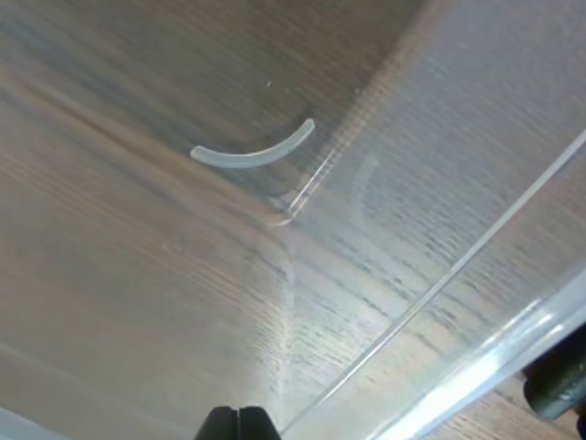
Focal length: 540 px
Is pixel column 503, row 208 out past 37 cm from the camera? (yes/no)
No
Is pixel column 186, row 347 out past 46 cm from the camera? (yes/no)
No
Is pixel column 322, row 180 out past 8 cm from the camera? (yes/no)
Yes
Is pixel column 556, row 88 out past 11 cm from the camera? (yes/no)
Yes
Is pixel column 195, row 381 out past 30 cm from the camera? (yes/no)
No
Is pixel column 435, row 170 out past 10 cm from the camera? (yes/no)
Yes
